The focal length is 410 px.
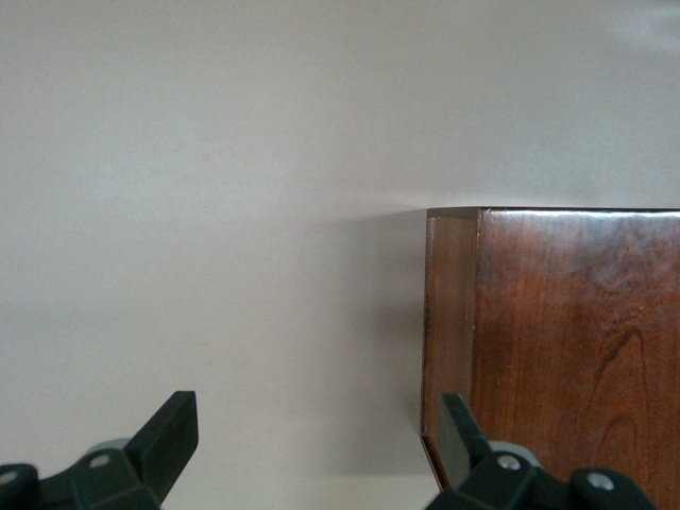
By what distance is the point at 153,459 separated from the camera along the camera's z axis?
0.385 feet

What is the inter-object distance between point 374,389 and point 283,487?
20.9cm

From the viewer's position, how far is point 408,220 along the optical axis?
0.591 metres

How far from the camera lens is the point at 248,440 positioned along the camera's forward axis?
619 millimetres

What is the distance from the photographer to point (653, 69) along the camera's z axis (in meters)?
0.578

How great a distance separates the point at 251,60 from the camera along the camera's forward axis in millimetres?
565

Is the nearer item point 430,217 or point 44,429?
point 430,217

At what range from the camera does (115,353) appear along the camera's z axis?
23.69 inches

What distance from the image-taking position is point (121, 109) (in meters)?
0.568

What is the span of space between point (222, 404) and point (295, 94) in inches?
18.22

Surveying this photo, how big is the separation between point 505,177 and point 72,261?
2.075 feet

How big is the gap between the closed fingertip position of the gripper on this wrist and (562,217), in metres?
0.322

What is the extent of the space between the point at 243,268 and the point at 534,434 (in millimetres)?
415

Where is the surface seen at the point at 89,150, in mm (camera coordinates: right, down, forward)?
(-355, -153, 572)

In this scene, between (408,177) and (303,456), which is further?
(303,456)

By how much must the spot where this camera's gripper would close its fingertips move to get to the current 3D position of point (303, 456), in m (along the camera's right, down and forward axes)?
(-0.051, 0.237, 0.460)

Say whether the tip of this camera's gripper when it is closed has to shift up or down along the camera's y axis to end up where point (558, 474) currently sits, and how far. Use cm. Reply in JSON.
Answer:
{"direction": "down", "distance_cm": 15.2}

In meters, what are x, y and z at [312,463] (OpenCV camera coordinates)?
(-0.046, 0.312, 0.625)

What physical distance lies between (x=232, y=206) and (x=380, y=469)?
0.454m

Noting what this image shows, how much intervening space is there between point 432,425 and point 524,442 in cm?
17.1

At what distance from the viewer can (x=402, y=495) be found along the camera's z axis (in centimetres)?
63.4

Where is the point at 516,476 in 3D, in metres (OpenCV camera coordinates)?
(0.042, 0.053, 0.100)

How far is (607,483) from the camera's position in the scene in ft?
0.309

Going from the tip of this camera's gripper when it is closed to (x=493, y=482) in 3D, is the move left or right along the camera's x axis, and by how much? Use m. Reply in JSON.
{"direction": "right", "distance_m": 0.046}

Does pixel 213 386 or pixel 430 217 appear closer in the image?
pixel 430 217
